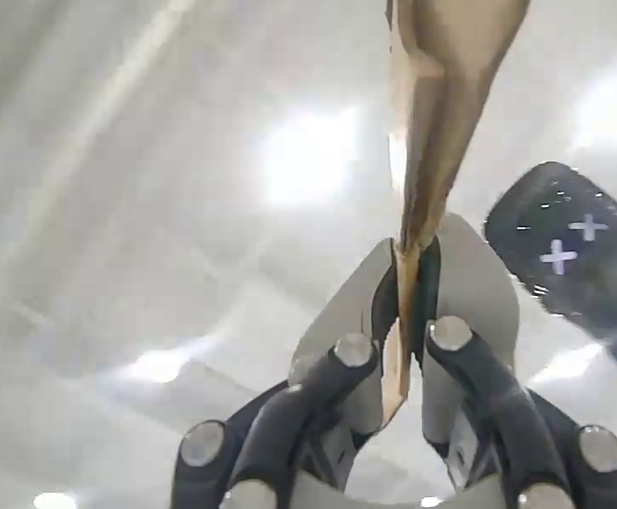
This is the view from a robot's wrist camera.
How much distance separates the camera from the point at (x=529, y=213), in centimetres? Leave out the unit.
44.3
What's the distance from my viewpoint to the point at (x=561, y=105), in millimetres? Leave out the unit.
3037
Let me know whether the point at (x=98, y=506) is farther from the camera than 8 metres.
no
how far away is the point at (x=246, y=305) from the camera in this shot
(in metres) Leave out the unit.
3.935
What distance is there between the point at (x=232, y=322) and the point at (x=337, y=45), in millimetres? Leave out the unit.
2638
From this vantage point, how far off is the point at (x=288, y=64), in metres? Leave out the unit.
3.537
